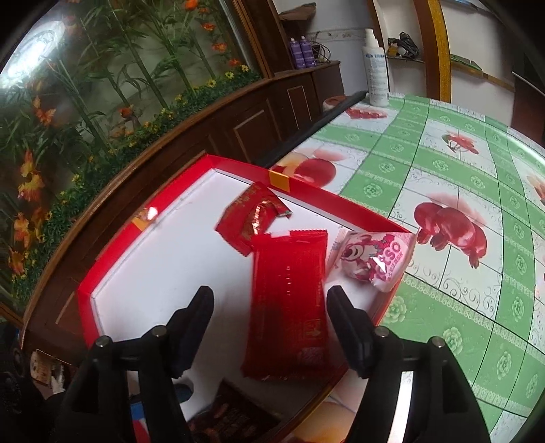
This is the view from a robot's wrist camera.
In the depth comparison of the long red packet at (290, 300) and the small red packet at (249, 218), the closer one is the long red packet.
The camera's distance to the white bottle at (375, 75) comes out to 279 millimeters.
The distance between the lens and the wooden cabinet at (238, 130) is 953 millimeters.
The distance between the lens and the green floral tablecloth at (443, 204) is 158 millimeters.
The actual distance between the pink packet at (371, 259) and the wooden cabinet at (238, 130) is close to 1020 millimeters.
